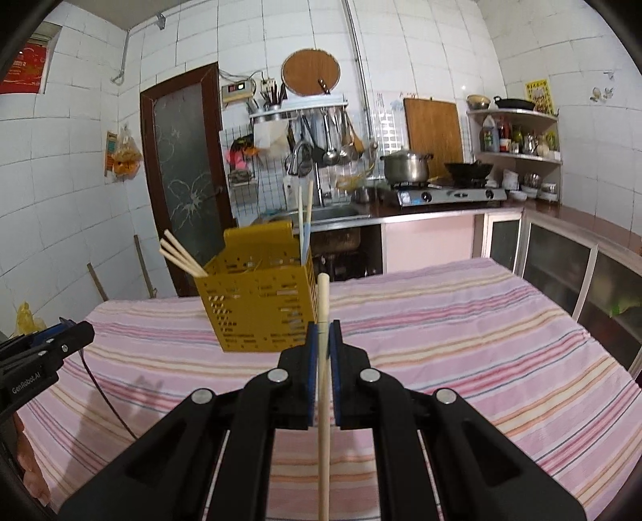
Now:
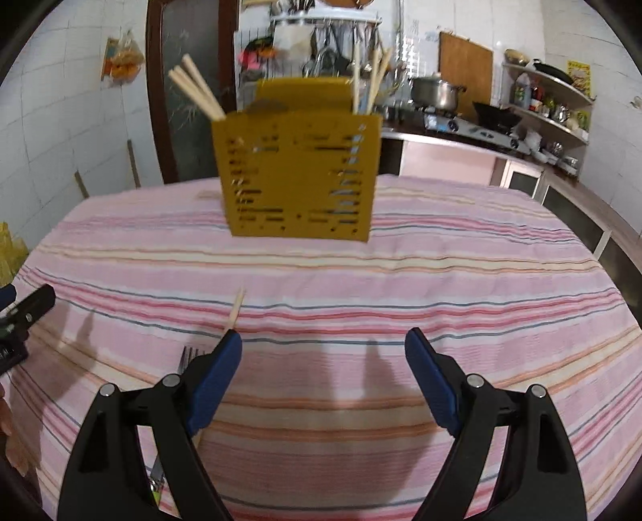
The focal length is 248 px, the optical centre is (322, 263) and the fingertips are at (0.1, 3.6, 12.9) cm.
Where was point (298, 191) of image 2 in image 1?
[260, 323]
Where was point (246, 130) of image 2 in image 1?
[218, 284]
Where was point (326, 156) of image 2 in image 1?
[273, 300]
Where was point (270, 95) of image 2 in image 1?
[235, 243]
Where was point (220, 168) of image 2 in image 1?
[206, 308]
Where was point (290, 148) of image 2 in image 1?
[248, 295]
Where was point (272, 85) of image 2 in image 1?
[234, 235]
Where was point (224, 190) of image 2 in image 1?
[212, 322]
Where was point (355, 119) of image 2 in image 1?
[287, 272]
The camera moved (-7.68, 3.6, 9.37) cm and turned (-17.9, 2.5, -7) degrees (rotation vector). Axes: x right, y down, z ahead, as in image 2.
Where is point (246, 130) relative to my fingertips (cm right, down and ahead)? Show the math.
In image 1: (218, 284)
Lens distortion: too large to triangulate
Depth ~ 18.8 cm
Right of the camera ~ -6.6 cm
Down from the camera ~ -11.6 cm
From the fingertips = (right, down, depth) - fingertips = (-6.6, -11.6, 18.8) - (0.1, 3.6, 12.9) = (-6.7, -15.2, 5.9) cm
Between the fingers? no
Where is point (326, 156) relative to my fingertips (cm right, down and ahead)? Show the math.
In image 1: (273, 300)
Lens distortion: small
Corrected for the turn = (273, 300) rotated by (17.9, -2.5, 7) degrees = (262, 215)
Parallax in x = 262 - 326 = -64 px
Pixels from centre = 262 - 322 = -60 px
Depth = (focal length * move right - pixels from centre * move ahead) / parallax = (248 * (-7.68) - (-60) * 9.37) / (-64) = (-1904.64 - (-562.2)) / (-64) = -1342.44 / (-64) = 21.0 cm
Right of the camera ~ 0.4 cm
Down from the camera ~ -9.6 cm
From the fingertips = (right, down, depth) - fingertips = (0.4, -9.6, 21.0) - (0.1, 3.6, 12.9) = (0.3, -13.2, 8.1) cm
Between the fingers? no
